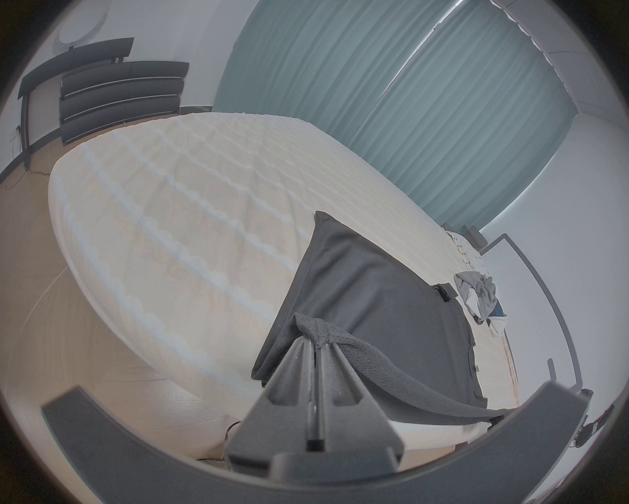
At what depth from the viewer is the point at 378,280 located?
30.9 centimetres

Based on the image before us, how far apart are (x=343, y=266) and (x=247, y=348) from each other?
18.7 cm

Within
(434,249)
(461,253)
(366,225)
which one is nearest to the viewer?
(366,225)

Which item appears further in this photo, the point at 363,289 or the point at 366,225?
the point at 366,225

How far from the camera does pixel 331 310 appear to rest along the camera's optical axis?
0.712 ft

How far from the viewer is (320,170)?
1.708ft

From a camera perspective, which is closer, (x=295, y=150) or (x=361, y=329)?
(x=361, y=329)

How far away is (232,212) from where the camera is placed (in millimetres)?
232

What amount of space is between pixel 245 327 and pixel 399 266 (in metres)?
0.361

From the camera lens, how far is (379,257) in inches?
13.92

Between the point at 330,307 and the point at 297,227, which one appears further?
the point at 297,227

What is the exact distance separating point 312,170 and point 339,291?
15.58 inches

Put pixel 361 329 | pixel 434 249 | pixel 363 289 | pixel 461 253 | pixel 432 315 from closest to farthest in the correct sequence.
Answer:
pixel 361 329 < pixel 363 289 < pixel 432 315 < pixel 434 249 < pixel 461 253

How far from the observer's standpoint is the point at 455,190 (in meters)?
1.352

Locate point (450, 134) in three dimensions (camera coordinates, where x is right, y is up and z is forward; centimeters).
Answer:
(122.9, 105.4, 106.7)

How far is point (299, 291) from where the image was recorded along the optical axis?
0.213 meters

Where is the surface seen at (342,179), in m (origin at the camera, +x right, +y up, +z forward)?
(0.104, 0.260, 0.577)

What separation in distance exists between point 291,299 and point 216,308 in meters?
0.086

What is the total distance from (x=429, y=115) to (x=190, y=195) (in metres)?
1.831

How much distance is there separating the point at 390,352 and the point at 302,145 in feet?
2.332

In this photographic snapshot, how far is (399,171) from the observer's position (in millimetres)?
1451

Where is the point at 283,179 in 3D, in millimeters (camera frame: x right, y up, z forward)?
(-69, 165, 364)

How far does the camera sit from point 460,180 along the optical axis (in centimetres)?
127.3
